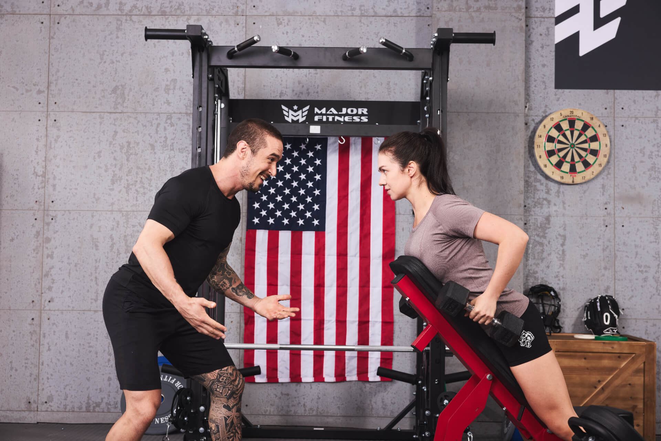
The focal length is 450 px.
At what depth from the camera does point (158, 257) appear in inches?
64.4

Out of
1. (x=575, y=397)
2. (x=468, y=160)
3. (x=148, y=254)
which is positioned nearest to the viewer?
(x=148, y=254)

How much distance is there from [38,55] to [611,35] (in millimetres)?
4642

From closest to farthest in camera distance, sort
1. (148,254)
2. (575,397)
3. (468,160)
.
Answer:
1. (148,254)
2. (575,397)
3. (468,160)

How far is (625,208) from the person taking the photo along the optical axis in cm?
349

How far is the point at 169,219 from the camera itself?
1.72m

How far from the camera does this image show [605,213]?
349cm

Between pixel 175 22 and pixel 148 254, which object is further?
pixel 175 22

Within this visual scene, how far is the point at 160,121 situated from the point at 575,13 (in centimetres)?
345

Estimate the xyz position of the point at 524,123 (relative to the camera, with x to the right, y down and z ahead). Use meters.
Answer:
(1.54, -0.77, 3.53)

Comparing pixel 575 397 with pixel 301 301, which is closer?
pixel 575 397

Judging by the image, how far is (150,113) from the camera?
354cm

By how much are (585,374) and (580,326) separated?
623 millimetres

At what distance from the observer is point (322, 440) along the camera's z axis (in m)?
2.99

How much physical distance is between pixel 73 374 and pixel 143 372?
7.03ft

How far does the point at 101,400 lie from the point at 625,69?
4.89 metres

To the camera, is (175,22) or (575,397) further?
(175,22)

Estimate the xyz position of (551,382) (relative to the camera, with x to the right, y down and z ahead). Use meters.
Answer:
(0.81, 0.60, 1.65)

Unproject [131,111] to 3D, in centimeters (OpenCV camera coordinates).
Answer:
(-158, -87, 354)

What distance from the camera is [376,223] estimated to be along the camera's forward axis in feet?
11.3

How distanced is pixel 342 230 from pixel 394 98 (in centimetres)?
113

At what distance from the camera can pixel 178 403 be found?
2.51 metres

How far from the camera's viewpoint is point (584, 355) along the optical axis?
9.56 ft
